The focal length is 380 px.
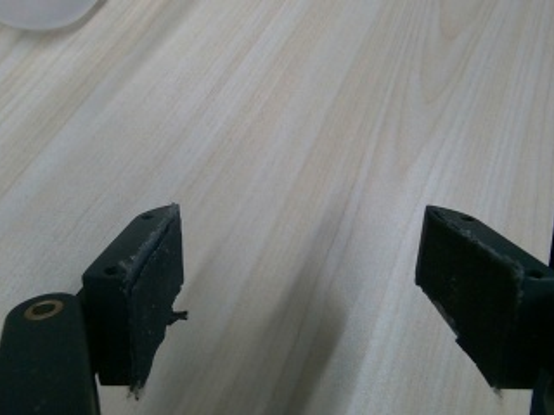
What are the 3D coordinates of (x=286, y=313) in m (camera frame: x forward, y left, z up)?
(0.128, -0.003, -0.036)

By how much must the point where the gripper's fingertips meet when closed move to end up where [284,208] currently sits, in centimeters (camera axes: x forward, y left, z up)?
(2.7, 0.4, 0.7)

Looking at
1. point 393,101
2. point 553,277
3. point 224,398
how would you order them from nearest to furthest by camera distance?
point 553,277, point 224,398, point 393,101

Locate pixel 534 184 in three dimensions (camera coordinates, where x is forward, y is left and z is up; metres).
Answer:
(0.170, -0.115, 0.010)

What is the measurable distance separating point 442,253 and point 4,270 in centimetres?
12.7

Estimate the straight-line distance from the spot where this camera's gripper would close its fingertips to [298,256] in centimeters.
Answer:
2.4

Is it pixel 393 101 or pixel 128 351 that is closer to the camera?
pixel 128 351

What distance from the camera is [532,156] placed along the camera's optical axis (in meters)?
0.175

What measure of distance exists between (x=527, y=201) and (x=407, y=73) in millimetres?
78

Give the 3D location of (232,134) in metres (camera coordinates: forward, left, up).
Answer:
(0.147, 0.017, 0.029)

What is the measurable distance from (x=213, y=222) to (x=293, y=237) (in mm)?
29

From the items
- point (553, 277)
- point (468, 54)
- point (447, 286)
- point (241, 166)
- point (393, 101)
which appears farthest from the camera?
point (468, 54)

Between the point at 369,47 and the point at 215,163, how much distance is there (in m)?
0.095

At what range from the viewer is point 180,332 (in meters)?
0.119

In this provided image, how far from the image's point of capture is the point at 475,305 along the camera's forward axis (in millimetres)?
78

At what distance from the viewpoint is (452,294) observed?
8.5 centimetres

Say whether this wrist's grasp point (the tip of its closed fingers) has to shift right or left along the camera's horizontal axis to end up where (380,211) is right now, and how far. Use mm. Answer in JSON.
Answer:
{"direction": "right", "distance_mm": 33}

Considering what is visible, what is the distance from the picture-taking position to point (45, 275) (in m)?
0.116

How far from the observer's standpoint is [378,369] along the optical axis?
0.128 meters

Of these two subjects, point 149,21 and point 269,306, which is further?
point 149,21

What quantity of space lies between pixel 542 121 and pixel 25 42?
23.1 centimetres

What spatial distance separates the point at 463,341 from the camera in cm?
8.2

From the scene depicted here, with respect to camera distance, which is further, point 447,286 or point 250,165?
point 250,165

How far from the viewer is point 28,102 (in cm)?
13.3

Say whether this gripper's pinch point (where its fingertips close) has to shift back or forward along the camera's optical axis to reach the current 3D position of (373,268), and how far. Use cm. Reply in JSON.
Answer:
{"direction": "forward", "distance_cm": 2.7}

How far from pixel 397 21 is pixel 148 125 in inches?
5.21

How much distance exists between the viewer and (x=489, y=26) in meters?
0.199
